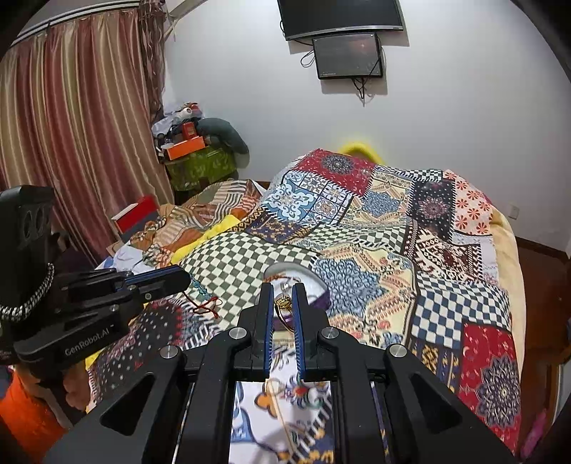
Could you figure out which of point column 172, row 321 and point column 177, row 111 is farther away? Point column 177, row 111.
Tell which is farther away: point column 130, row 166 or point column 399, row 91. Point column 130, row 166.
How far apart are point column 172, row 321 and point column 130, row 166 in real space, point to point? 1.74 meters.
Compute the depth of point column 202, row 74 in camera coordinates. 1.44 meters.
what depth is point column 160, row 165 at 1.61 meters.
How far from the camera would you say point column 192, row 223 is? 0.98 meters.
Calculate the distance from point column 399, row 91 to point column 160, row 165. 1.85 meters.
